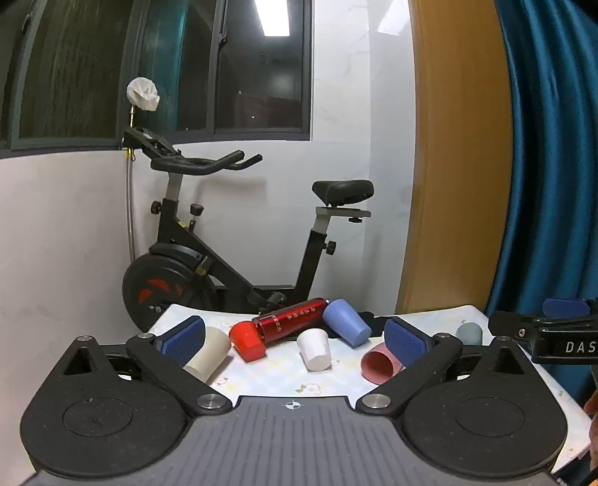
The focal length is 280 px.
(1) Seen from the reverse side of a transparent slide of this photo, which side of the pink cup located at (381, 365) is the red bottle located at (277, 324) on: right or left? Return JSON.
Solution: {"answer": "right"}
(2) To correct an aim that landed on the pink cup located at (381, 365) when the red bottle located at (277, 324) was the target, which way in the image should it move, right or left? Return JSON.
Solution: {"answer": "left"}
